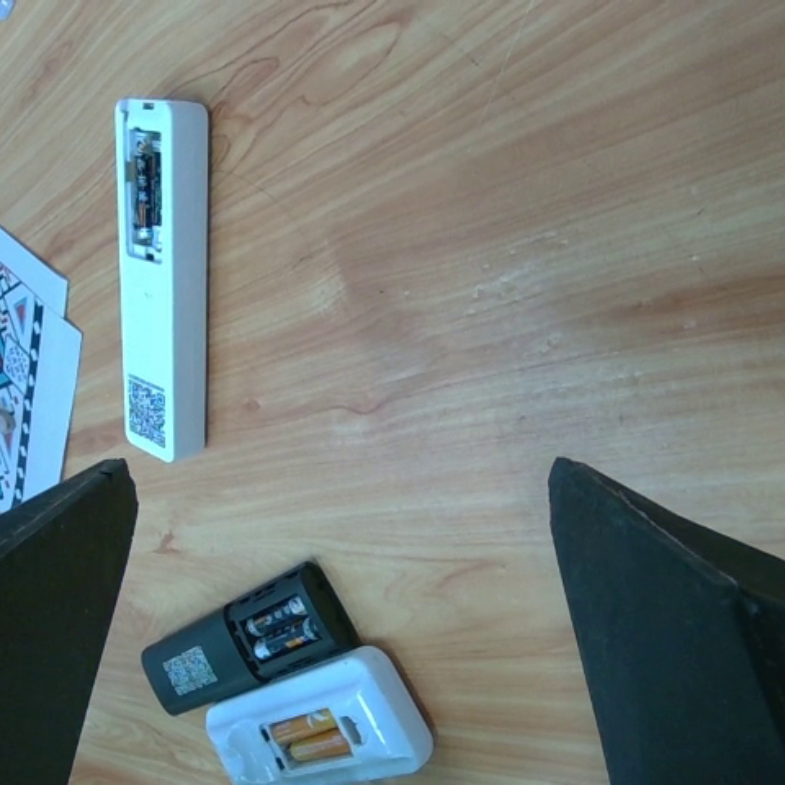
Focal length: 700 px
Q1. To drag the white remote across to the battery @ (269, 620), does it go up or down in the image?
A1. Down.

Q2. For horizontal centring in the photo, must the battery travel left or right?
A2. Right.

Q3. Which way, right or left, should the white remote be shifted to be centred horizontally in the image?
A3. Right.

